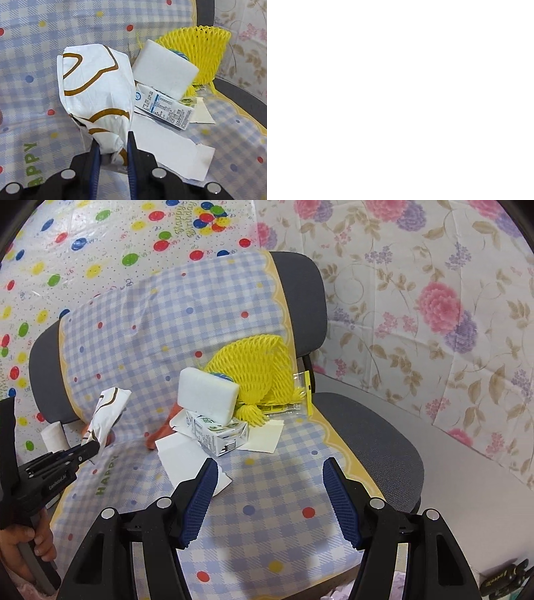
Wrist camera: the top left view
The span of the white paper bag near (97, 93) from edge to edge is 5.3 cm.
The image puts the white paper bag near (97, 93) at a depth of 12.9 cm.
